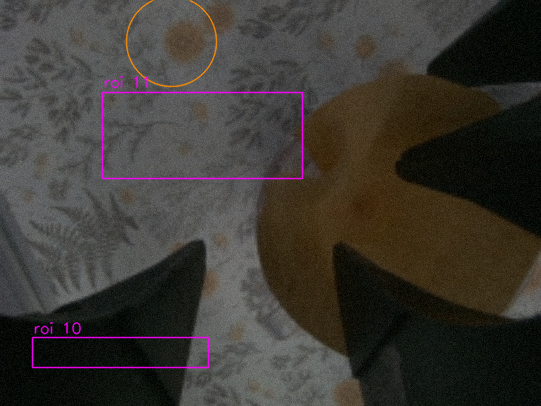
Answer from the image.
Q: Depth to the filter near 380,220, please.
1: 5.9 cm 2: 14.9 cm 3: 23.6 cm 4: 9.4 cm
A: 2
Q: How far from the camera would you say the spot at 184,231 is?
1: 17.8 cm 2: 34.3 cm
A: 2
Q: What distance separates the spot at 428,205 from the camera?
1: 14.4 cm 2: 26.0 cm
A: 1
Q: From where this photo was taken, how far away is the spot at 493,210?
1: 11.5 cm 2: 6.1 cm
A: 1
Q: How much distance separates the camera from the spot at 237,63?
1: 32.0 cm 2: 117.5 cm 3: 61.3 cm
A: 1
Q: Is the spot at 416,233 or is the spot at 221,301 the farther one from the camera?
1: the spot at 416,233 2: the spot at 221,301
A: 2
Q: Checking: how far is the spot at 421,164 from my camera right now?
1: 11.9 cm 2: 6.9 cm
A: 1
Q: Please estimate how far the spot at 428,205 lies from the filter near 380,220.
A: 2.1 cm.
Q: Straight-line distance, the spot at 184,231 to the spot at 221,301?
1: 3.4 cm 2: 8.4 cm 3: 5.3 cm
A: 2
